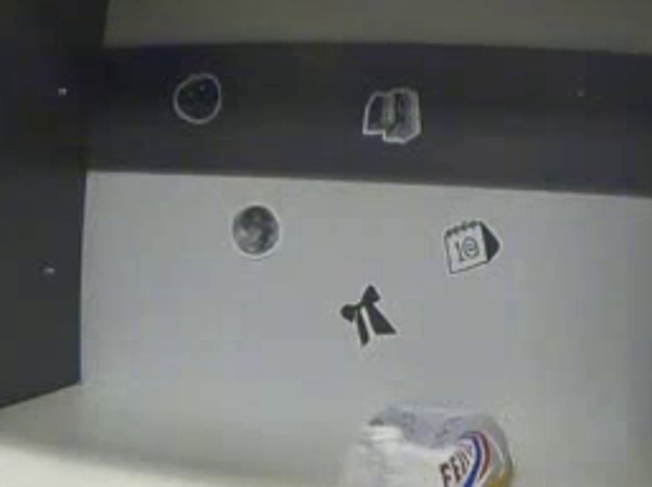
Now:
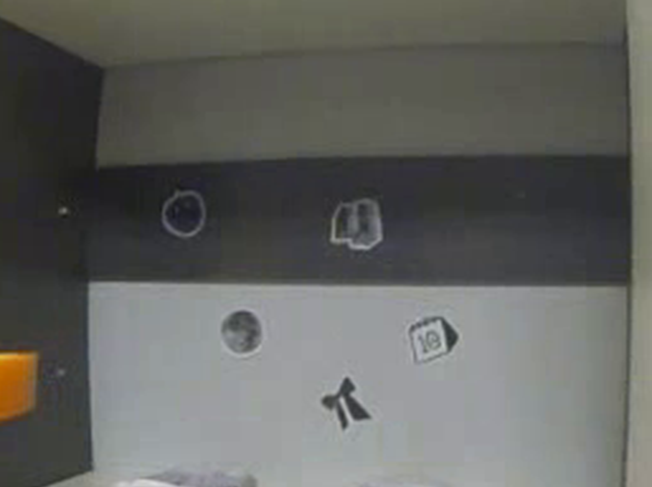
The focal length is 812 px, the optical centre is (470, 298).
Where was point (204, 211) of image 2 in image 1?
[220, 97]
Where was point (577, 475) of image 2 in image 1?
[630, 407]
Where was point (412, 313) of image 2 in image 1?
[448, 216]
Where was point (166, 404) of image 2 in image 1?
[165, 309]
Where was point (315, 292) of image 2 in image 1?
[341, 189]
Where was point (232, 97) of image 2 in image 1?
out of view
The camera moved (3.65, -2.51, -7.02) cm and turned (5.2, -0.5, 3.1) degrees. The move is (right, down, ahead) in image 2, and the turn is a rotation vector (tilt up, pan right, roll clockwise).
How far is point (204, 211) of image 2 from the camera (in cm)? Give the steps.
Match in image 1: (220, 97)
Lens distortion: too large to triangulate
Depth by eye ~ 70.2 cm
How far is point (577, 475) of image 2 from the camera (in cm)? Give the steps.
Match in image 1: (630, 407)
Lens distortion: too large to triangulate
Depth by eye ~ 67.3 cm
